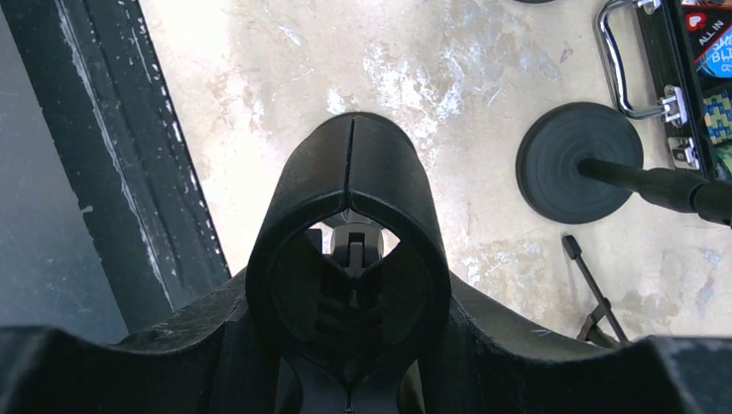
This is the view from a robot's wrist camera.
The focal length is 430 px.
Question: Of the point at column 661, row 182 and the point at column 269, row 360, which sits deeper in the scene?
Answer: The point at column 661, row 182.

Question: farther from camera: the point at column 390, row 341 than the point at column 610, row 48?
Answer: No.

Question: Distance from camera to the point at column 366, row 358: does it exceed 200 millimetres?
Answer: No.

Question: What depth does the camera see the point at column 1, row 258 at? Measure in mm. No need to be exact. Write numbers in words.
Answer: Three hundred ninety-five millimetres.

